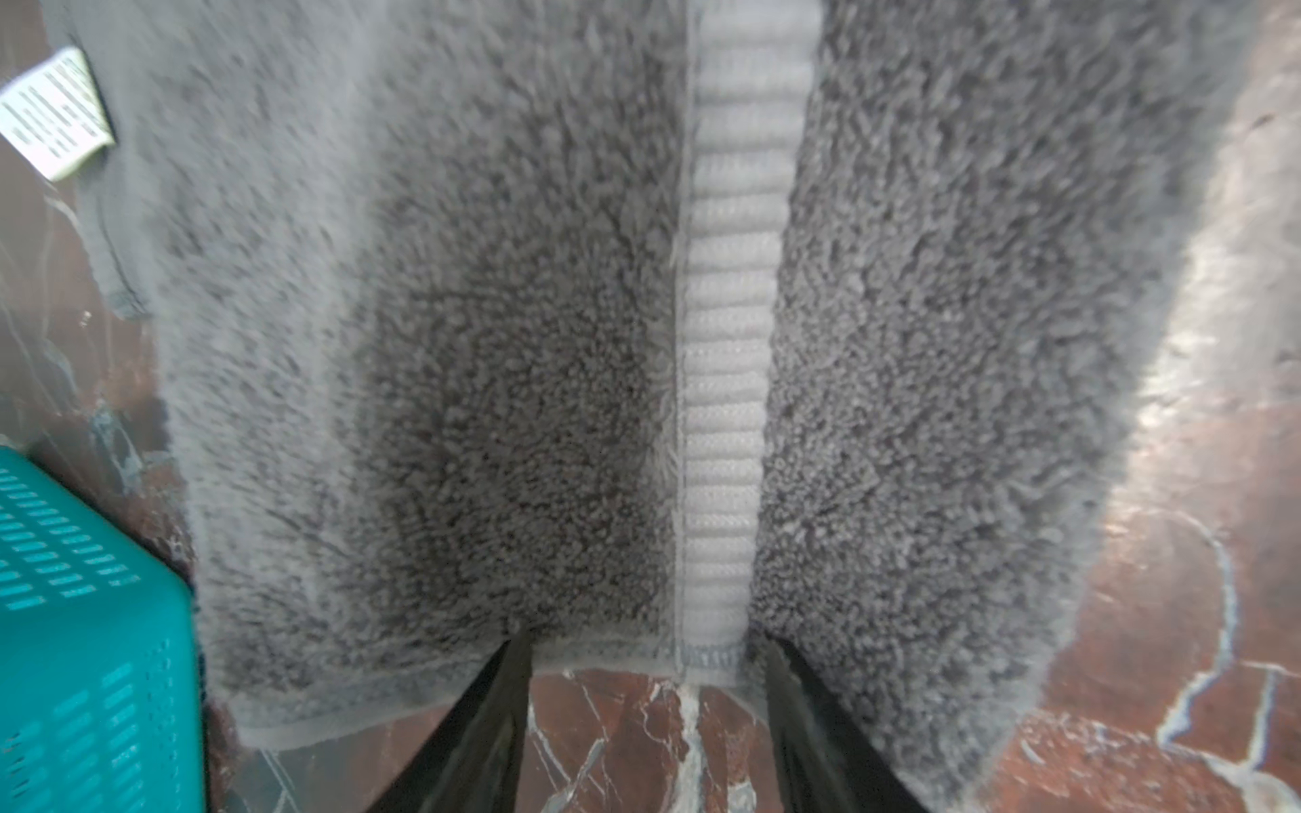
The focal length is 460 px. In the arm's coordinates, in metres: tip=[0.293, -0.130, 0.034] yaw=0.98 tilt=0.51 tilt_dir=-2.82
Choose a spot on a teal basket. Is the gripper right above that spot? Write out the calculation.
Teal basket: pixel (124, 624)
Spot straight below the gripper: (666, 632)
Offset right in the picture ≈ -0.238 m
Offset up in the picture ≈ -0.050 m
Picture right, in the arm's axes = (cos(yaw), sin(yaw)) = (cos(0.98), sin(0.98)) = (0.557, 0.830)
Picture up, in the arm's axes = (-sin(yaw), cos(yaw)) = (-0.830, 0.557)
Move = offset right × picture right + offset up × picture up = -0.238 × (0.557, 0.830) + (-0.050) × (-0.830, 0.557) = (-0.091, -0.225) m
Target = tip + move = (0.293, -0.130) + (-0.091, -0.225) = (0.202, -0.355) m
Length of the move = √((-0.091)² + (-0.225)²) = 0.243 m
Lined up (within 0.02 m)? 0.243 ≥ 0.02, so no
